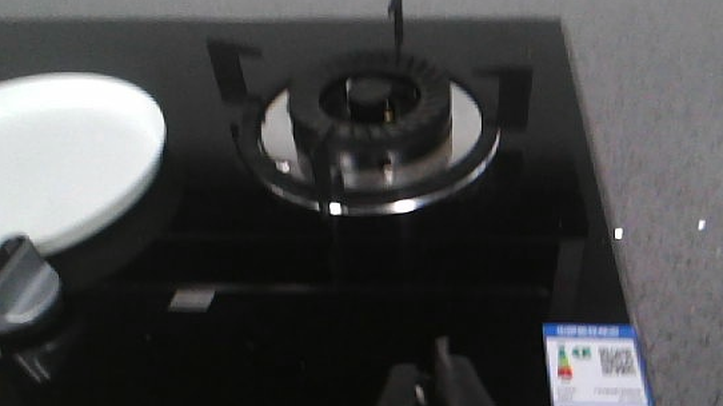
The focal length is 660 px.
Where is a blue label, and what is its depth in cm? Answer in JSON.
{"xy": [600, 386], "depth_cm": 31.5}
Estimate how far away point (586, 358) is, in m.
0.33
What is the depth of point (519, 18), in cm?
57.5
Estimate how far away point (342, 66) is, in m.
0.46
